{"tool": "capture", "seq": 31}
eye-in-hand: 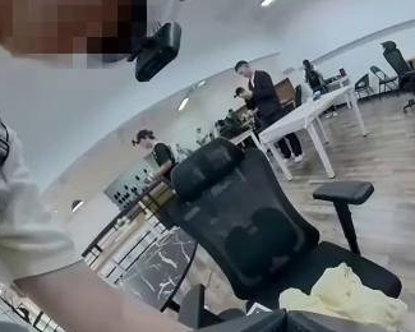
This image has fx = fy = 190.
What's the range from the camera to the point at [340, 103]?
5.01 m
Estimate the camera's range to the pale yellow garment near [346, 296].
0.34 m
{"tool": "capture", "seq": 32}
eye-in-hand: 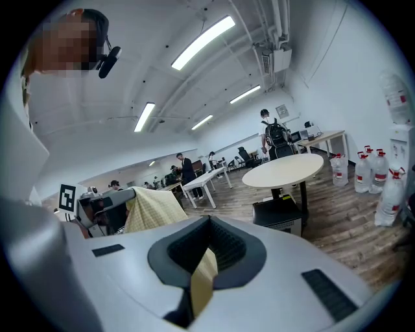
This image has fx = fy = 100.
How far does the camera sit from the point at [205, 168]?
7.44 m
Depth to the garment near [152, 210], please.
0.21 m
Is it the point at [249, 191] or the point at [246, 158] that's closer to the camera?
the point at [249, 191]
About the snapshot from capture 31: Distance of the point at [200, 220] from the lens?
0.90 m
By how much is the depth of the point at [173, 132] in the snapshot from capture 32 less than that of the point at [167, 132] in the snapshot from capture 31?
1.18 m
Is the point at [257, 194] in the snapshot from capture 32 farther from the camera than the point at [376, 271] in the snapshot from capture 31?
yes
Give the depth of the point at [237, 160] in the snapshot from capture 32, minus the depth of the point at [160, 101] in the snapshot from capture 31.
1.39 m
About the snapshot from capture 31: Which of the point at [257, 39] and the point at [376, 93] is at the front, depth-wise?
the point at [376, 93]
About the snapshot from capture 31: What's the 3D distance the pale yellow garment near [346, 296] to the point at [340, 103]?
6.36 m
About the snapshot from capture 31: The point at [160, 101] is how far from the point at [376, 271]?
4.54 m
